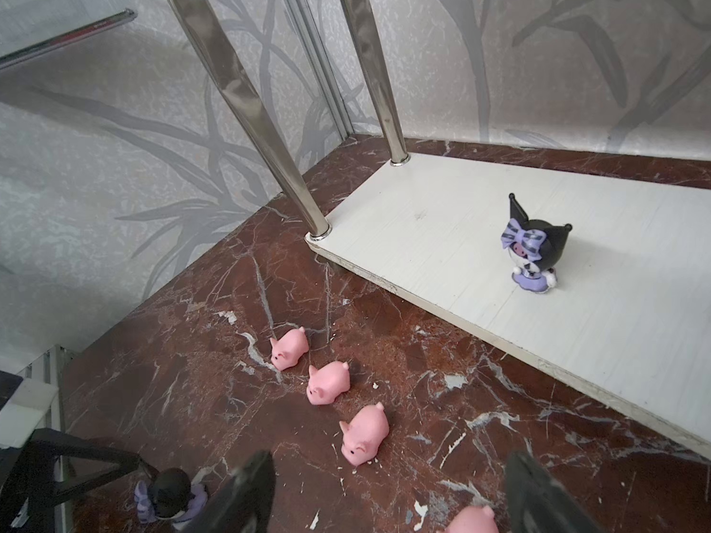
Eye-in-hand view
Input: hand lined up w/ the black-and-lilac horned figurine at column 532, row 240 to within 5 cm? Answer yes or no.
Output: No
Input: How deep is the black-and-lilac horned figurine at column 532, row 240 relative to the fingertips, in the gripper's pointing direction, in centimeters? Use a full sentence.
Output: The along-axis distance from the fingertips to the black-and-lilac horned figurine at column 532, row 240 works out to 14.2 cm.
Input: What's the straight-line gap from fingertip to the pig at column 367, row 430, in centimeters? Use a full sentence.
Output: The pig at column 367, row 430 sits 18.7 cm from the gripper's fingertips.
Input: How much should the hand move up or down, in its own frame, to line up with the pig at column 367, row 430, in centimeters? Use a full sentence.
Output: The TCP, moving up or down in the gripper frame to center on the pig at column 367, row 430, needs to go 13.7 cm down.
